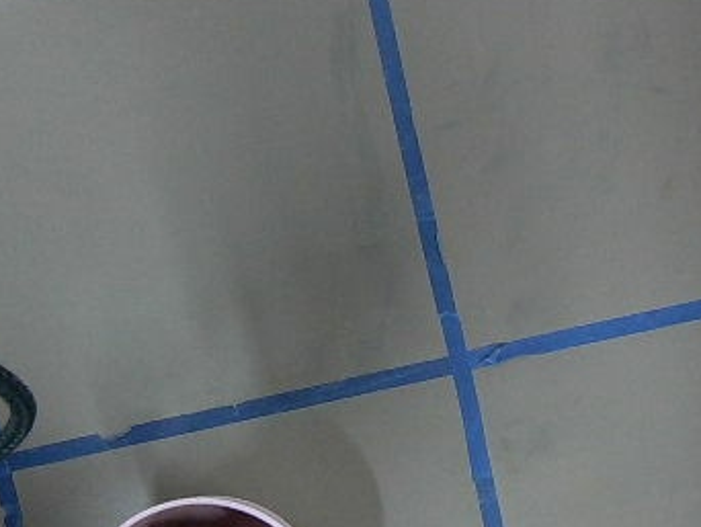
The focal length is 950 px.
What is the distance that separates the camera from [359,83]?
488 millimetres

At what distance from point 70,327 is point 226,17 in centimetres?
17.4

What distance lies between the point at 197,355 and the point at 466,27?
0.701 ft

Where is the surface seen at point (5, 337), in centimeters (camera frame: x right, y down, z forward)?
(-17.4, 3.8, 50.6)

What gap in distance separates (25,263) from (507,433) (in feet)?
0.850

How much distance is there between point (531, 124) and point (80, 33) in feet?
0.746

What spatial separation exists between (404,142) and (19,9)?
20.0cm

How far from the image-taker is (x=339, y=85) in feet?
1.603

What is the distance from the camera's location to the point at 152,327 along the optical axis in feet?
1.636

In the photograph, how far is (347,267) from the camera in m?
0.489

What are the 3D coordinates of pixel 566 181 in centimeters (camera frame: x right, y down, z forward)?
(10.9, -4.2, 47.8)

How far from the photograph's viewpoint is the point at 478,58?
482 millimetres

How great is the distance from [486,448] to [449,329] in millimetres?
65

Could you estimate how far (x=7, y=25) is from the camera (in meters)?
0.503

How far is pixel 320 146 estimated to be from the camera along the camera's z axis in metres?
0.490

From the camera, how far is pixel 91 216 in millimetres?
501

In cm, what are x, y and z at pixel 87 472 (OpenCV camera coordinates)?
(-13.5, 10.8, 50.3)

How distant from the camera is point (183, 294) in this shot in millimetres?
497
